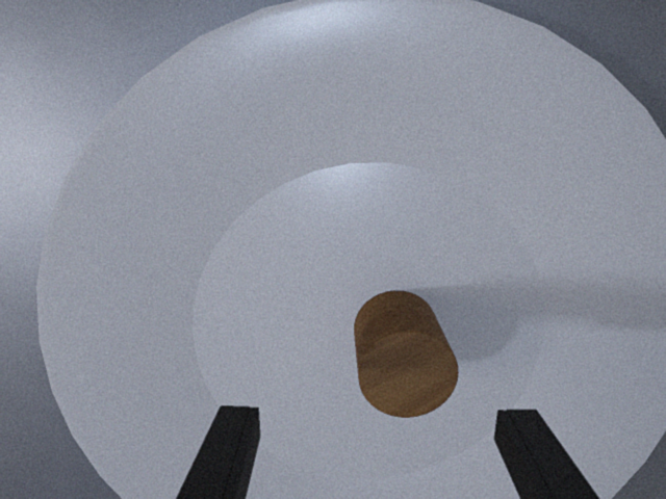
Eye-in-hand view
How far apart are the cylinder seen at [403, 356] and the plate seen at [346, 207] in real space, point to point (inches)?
roughly 2.3 inches
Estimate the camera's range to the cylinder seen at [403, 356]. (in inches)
roughly 6.0 inches
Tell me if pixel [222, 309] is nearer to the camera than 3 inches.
no
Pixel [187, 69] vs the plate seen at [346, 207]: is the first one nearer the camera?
yes
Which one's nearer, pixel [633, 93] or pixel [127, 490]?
pixel [633, 93]
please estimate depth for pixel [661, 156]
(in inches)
roughly 6.0 inches
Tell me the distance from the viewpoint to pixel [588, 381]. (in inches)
roughly 7.5 inches
